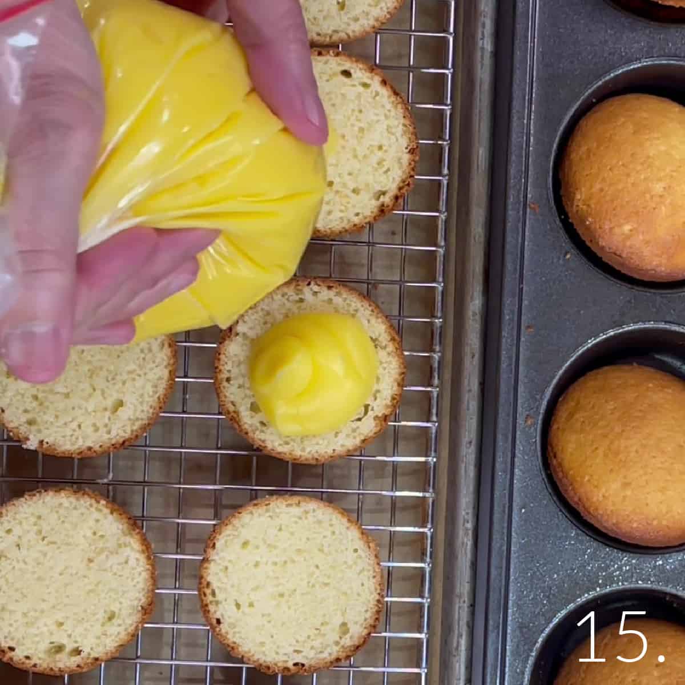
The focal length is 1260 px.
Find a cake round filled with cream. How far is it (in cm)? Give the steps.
Location: (310, 371)
Opposite edges: (220, 401), (399, 342)
Size in pixels = sqrt((399 - 220)**2 + (401 - 342)**2) = 188 px
True size ~ 6.9 cm
Depth = focal length * true size / size in pixels = 1260 * 6.9 / 188 = 46.2 cm
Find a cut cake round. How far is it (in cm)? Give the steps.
Location: (270, 316)
Opposite edges: (216, 387), (402, 353)
Size in pixels = sqrt((402 - 216)**2 + (387 - 353)**2) = 189 px
True size ~ 7.0 cm
Depth = focal length * true size / size in pixels = 1260 * 7.0 / 189 = 46.7 cm
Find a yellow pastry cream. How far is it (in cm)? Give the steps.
Location: (312, 372)
Opposite edges: (260, 407), (369, 336)
Size in pixels = sqrt((369 - 260)**2 + (407 - 336)**2) = 130 px
True size ~ 4.5 cm
Depth = focal length * true size / size in pixels = 1260 * 4.5 / 130 = 43.6 cm
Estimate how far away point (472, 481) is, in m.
0.467
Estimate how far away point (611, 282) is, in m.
0.439
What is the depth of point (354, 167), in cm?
46.3
